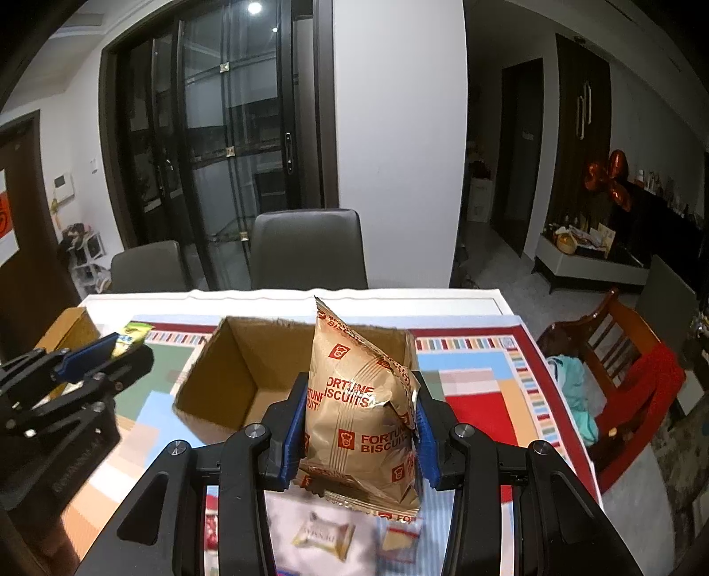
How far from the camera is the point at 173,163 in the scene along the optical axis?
3.970 ft

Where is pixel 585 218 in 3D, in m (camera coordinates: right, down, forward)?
(2.048, -0.783, 1.743)

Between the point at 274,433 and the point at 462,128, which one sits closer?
the point at 274,433

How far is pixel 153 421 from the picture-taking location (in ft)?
1.11

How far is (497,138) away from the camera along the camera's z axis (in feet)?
8.30

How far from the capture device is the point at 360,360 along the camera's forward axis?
90mm

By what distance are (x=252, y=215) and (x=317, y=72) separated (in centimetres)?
86.2

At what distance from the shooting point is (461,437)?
6.9 centimetres

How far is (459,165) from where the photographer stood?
110.1 centimetres

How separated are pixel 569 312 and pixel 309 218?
202.0 centimetres

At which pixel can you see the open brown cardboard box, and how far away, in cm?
(248, 380), 37.8 cm

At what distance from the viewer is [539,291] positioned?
1.93 meters

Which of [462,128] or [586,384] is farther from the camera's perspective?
[462,128]

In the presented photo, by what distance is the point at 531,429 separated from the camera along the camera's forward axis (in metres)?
0.33

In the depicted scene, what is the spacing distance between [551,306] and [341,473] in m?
2.25

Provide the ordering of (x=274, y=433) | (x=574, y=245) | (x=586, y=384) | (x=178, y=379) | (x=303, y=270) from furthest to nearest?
(x=574, y=245) → (x=303, y=270) → (x=586, y=384) → (x=178, y=379) → (x=274, y=433)

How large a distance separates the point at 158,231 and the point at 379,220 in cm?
170.8

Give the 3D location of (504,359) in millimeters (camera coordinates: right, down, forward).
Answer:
(270, 101, 450)
